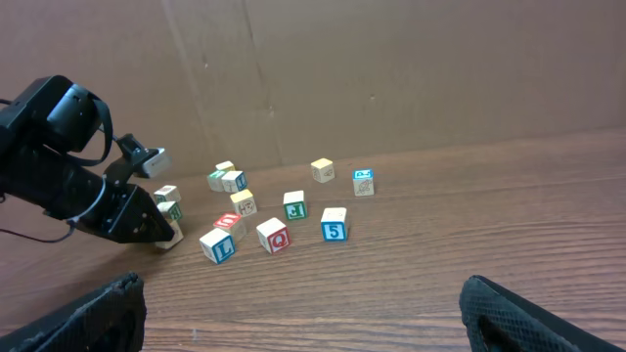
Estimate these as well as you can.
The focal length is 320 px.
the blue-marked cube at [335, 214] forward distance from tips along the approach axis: 27.5 centimetres
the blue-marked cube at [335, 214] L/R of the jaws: right
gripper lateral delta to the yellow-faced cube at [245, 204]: left by 10.3 centimetres
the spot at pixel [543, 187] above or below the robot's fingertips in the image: above
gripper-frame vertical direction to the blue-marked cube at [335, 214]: down
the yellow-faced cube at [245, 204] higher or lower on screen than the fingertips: higher
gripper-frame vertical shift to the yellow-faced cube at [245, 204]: down by 17.5 centimetres
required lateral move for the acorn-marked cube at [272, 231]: left
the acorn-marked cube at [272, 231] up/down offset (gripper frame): down by 15.9 centimetres
